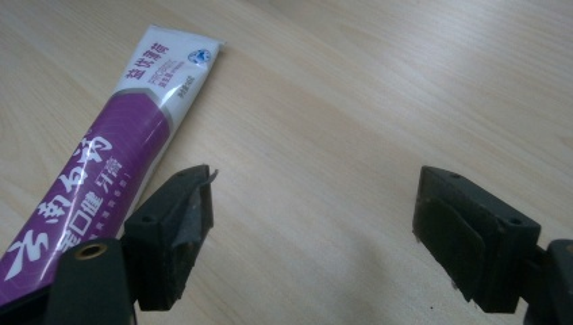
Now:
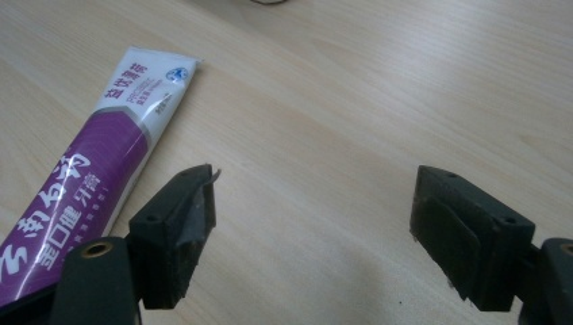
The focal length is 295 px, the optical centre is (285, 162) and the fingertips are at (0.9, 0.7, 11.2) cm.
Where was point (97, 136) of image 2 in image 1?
[119, 118]
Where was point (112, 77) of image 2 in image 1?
[133, 57]
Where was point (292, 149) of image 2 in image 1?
[318, 140]
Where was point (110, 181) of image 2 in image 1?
[132, 166]
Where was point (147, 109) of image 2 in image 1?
[169, 91]
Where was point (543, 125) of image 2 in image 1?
out of view
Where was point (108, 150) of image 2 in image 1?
[130, 134]
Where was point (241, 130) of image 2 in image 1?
[265, 118]
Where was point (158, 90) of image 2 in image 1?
[180, 72]
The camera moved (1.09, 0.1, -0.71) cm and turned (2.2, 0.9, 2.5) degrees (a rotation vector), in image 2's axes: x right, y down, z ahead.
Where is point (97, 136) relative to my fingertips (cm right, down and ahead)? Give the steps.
In image 1: (119, 118)
Lens distortion: small
Corrected for the turn = (119, 118) rotated by (-2.2, -0.9, -2.5) degrees = (112, 137)
Shift in x = 112 - 97 = 15 px
Pixels from centre = 112 - 285 = -173 px
Depth = (focal length × move right - pixels from centre × move ahead) / shift = (295 × 1.09 - (-173) × (-0.71)) / 15 = (321.55 - 122.83) / 15 = 198.72 / 15 = 13.2 cm
Right of the camera = (x - centre x) × depth / focal length = (97 - 285) × 13.2 / 295 = -8.4 cm
Down from the camera = (y - centre y) × depth / focal length = (136 - 162) × 13.2 / 295 = -1.2 cm
Offset = (right, down, depth) - fingertips = (-8.4, -1.2, 13.2) - (0.9, 0.7, 11.2) = (-9.3, -1.9, 2.0) cm
Between the fingers? no
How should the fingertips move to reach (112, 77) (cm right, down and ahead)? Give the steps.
In image 1: (133, 57)
Lens distortion: small
Corrected for the turn = (133, 57) rotated by (-2.2, -0.9, -2.5) degrees = (125, 76)
Shift in x = 125 - 112 = 13 px
Pixels from centre = 125 - 285 = -160 px
Depth = (focal length × move right - pixels from centre × move ahead) / shift = (295 × 1.09 - (-160) × (-0.71)) / 13 = (321.55 - 113.6) / 13 = 207.95 / 13 = 16.0 cm
Right of the camera = (x - centre x) × depth / focal length = (112 - 285) × 16.0 / 295 = -9.4 cm
Down from the camera = (y - centre y) × depth / focal length = (77 - 162) × 16.0 / 295 = -4.6 cm
Offset = (right, down, depth) - fingertips = (-9.4, -4.6, 16.0) - (0.9, 0.7, 11.2) = (-10.3, -5.3, 4.8) cm
Between the fingers? no
